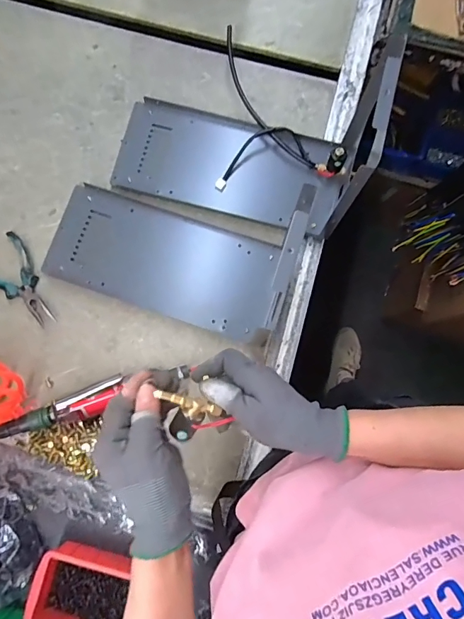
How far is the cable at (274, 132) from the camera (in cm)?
64.2
